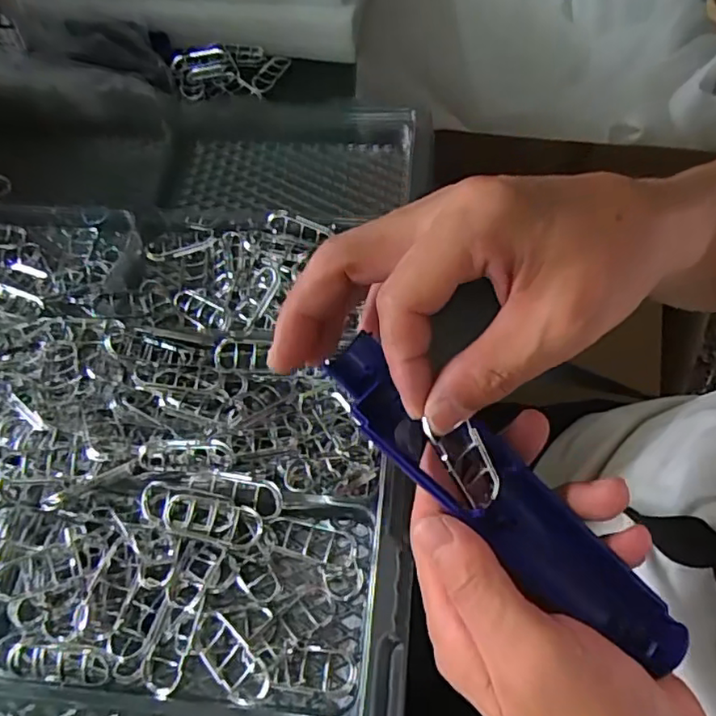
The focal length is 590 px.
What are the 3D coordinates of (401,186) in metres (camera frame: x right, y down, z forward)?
(0.034, -0.136, 0.466)

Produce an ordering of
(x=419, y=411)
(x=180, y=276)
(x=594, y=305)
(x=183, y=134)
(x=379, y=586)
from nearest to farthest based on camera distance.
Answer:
(x=594, y=305)
(x=419, y=411)
(x=379, y=586)
(x=180, y=276)
(x=183, y=134)

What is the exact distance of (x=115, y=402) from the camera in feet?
1.178

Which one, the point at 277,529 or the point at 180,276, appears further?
the point at 180,276

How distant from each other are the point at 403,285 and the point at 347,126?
1.043ft

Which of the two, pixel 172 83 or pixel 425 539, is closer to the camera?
pixel 425 539

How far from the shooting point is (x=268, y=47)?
0.568 metres

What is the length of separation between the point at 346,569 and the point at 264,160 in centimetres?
33.6

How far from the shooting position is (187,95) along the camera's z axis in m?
0.549

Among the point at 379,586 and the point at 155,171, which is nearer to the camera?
the point at 379,586

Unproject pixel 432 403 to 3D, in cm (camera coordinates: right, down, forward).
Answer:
(2.9, 1.7, 22.7)

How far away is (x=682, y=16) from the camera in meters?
0.983

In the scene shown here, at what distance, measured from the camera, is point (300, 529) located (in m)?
0.345

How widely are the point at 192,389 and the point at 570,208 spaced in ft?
0.829

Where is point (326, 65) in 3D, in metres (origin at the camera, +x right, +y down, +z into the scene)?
(-0.030, -0.281, 0.570)

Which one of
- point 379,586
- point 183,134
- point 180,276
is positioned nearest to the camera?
point 379,586

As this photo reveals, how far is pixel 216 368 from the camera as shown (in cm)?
38.7

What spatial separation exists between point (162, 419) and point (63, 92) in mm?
334

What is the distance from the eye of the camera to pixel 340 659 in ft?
1.018

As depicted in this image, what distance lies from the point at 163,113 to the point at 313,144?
0.436ft

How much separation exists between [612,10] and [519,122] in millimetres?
246

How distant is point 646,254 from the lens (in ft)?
0.706

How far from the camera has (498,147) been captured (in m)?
1.006
